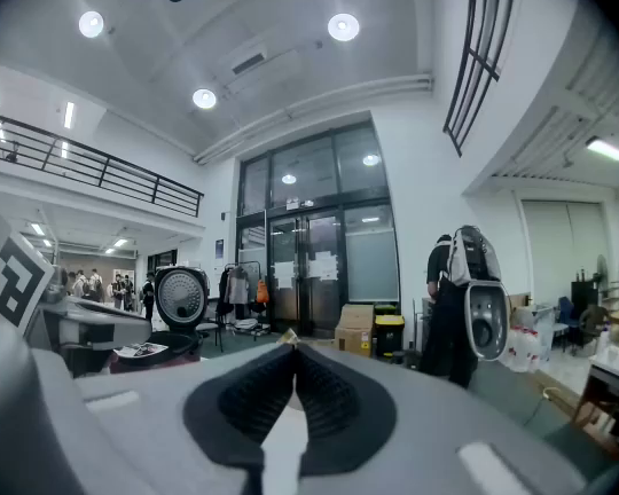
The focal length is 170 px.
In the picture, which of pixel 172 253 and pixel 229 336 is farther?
pixel 172 253

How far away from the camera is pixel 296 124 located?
3614 millimetres

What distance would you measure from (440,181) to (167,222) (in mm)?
5414

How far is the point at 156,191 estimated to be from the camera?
3.118 metres

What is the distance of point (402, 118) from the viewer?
275.3 centimetres

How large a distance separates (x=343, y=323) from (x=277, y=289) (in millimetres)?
1645

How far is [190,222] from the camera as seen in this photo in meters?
3.756

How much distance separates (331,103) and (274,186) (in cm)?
224.8

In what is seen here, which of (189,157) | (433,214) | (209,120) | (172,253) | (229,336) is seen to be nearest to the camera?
(433,214)

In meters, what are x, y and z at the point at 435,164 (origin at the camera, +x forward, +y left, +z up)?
(2.460, -2.107, 1.411)

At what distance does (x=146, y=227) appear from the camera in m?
2.928

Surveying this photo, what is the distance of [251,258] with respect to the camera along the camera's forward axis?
151.61 inches

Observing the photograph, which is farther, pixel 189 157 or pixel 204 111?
pixel 189 157

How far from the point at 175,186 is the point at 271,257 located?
3164 millimetres

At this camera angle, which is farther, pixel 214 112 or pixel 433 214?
pixel 214 112

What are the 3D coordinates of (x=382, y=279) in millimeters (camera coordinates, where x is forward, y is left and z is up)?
(2845, -1255, -528)

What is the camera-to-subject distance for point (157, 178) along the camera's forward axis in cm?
311.1

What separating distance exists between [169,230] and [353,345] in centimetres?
445.6

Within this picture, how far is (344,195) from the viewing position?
322.4 cm

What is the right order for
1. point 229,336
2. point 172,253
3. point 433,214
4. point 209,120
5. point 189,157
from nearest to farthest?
point 433,214 < point 229,336 < point 209,120 < point 189,157 < point 172,253

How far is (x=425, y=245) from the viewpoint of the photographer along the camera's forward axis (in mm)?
2395

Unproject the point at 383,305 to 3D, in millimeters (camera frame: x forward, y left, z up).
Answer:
(2784, -1286, -980)

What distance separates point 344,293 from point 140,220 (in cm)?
431.5
